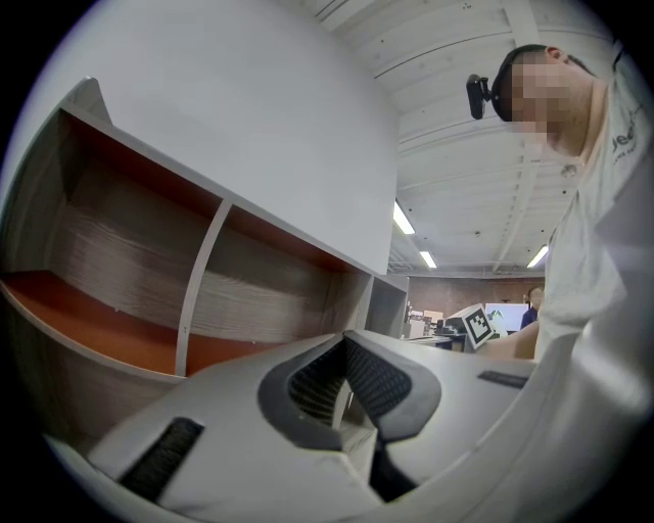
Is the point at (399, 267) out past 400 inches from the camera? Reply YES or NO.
NO

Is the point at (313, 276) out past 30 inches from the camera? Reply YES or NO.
NO

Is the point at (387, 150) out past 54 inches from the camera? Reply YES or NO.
NO

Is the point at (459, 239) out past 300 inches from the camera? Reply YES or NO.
NO

